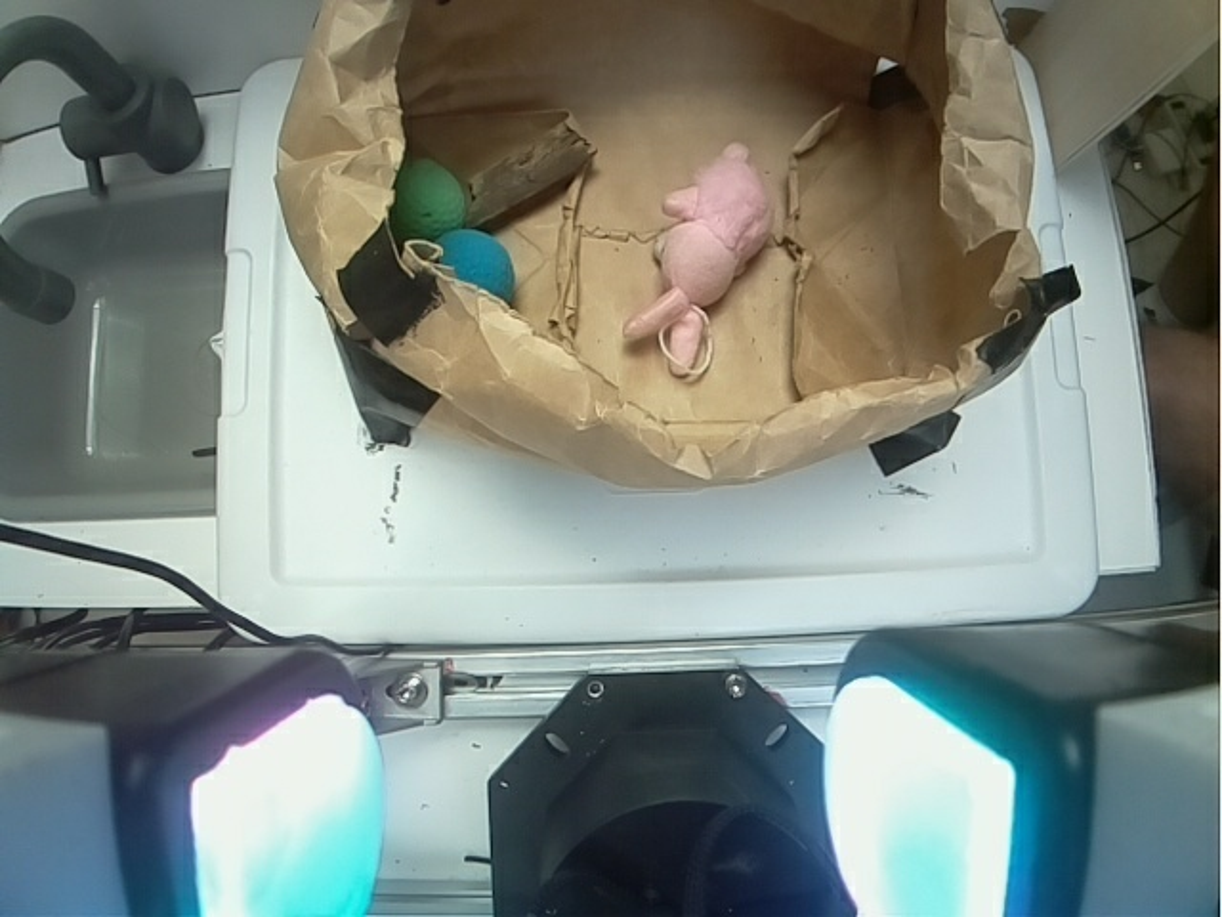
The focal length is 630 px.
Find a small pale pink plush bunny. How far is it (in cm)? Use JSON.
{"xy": [707, 249], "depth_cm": 26.4}
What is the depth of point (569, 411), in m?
0.17
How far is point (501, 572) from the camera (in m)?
0.28
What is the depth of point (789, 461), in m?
0.17
